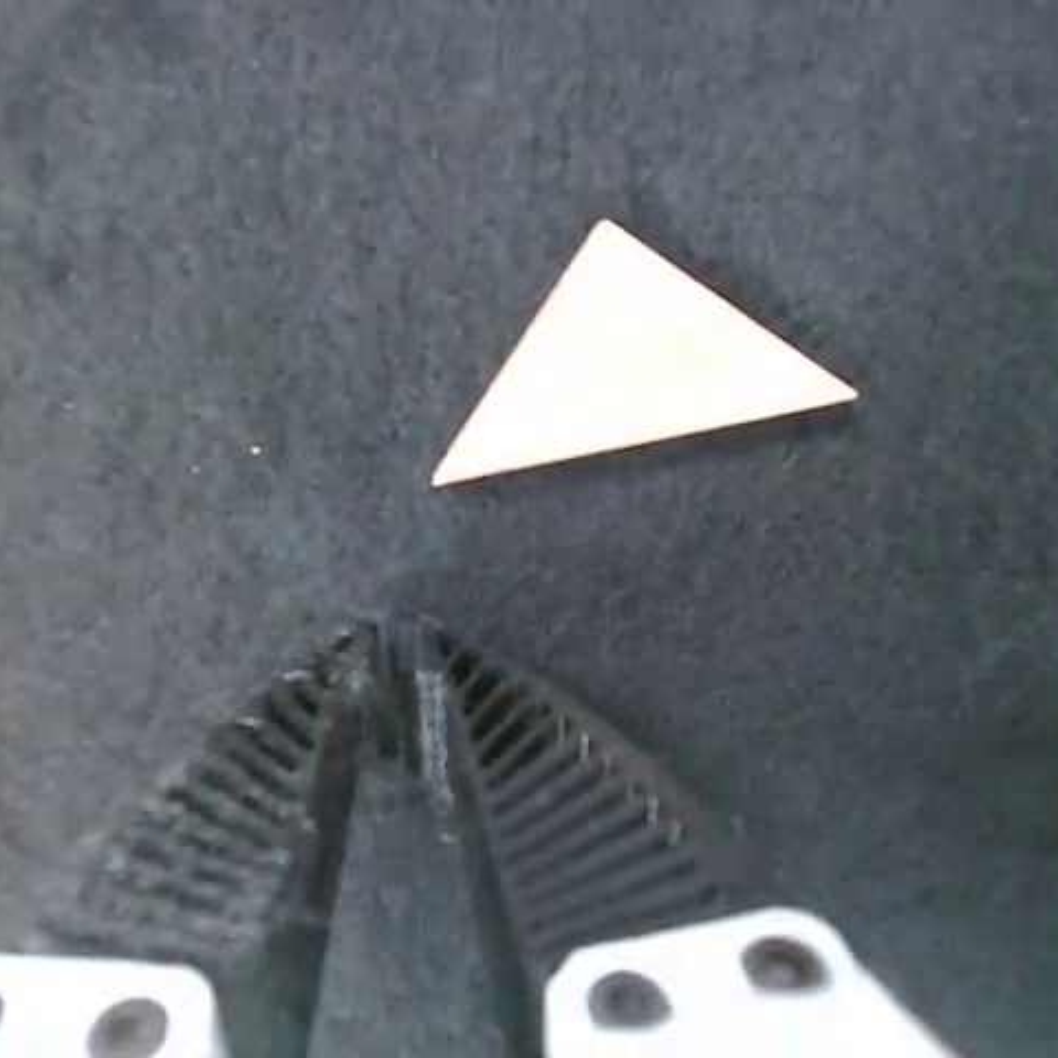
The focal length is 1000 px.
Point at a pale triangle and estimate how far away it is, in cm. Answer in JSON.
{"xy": [638, 364], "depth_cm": 11.5}
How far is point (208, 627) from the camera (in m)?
0.125
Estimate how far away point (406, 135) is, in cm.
11.5
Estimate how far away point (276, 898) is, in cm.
8.4
